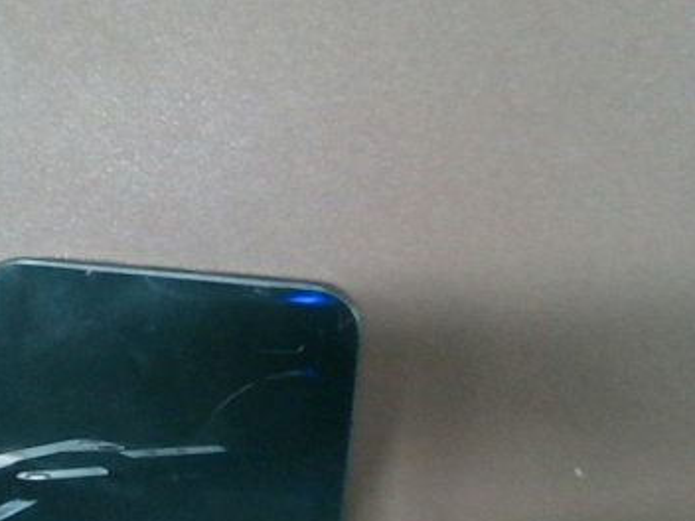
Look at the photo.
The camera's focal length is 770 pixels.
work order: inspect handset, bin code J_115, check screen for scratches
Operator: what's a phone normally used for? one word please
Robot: communication
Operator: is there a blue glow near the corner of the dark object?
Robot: yes, there's a small blue glow near its top right corner.
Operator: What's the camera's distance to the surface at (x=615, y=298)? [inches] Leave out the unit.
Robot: 6.1
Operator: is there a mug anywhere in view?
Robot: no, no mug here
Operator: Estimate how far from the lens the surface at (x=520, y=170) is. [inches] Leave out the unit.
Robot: 6.1
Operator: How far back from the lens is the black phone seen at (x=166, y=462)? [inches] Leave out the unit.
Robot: 5.5
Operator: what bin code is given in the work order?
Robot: bin code J_115
